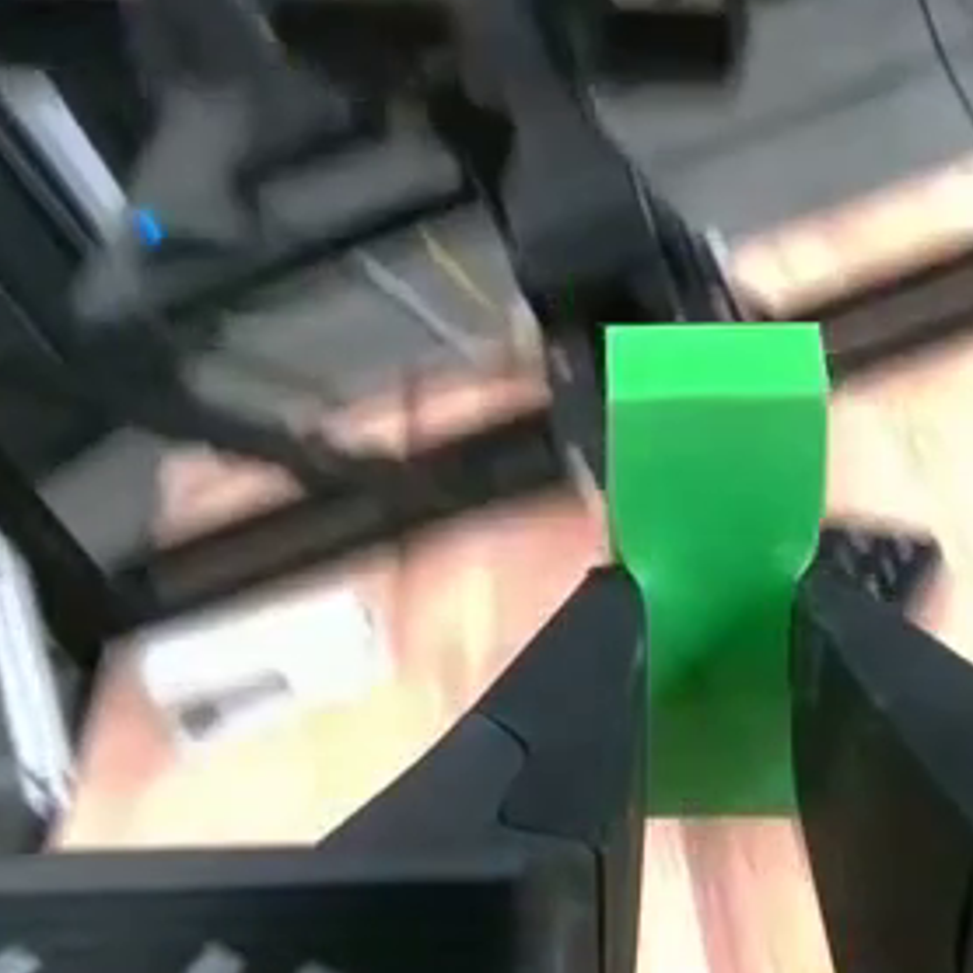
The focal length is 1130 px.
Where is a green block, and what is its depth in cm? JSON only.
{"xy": [715, 383], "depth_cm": 10.1}
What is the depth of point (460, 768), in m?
0.065
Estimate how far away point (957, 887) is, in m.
0.062
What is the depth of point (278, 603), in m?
0.640
